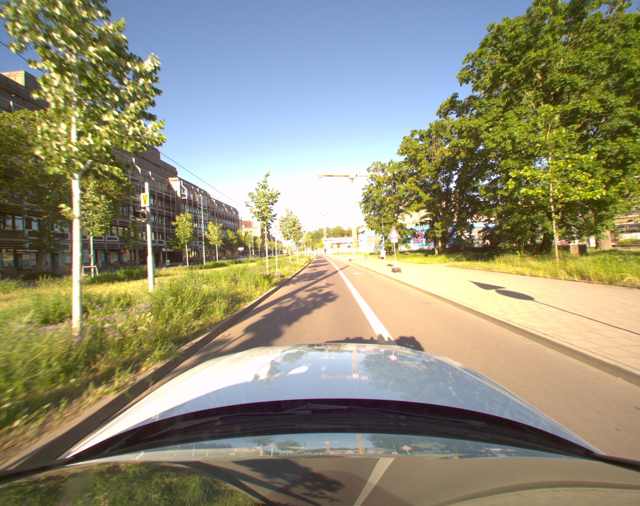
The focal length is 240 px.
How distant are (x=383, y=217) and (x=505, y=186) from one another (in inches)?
844

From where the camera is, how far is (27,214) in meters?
27.6

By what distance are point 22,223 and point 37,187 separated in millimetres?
13694

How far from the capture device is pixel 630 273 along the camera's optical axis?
722 centimetres

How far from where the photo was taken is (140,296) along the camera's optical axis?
6.64 m

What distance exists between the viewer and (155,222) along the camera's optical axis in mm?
54471

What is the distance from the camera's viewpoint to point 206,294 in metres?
5.71

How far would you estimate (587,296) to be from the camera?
6126 mm

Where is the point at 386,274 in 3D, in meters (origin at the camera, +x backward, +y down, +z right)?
(-14.83, 1.26, 4.06)

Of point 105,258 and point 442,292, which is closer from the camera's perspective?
point 442,292

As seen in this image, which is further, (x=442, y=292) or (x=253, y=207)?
(x=253, y=207)

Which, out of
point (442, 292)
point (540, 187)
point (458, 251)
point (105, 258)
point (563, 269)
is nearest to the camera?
point (442, 292)

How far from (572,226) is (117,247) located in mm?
55861

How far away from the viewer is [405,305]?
6760 mm

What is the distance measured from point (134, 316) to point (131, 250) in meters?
42.0

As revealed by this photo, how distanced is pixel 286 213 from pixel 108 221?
45.3 feet

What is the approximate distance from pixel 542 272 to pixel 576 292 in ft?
13.1

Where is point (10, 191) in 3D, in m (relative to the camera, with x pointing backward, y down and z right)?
(-24.80, -6.05, -30.97)

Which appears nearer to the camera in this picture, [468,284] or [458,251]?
[468,284]

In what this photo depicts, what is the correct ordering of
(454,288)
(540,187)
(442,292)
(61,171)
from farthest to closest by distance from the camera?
(540,187)
(454,288)
(442,292)
(61,171)

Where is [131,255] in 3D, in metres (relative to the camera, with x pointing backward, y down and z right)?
(-37.68, 0.28, -28.79)

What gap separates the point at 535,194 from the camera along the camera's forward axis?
10.7m

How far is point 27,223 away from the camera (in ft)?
91.0
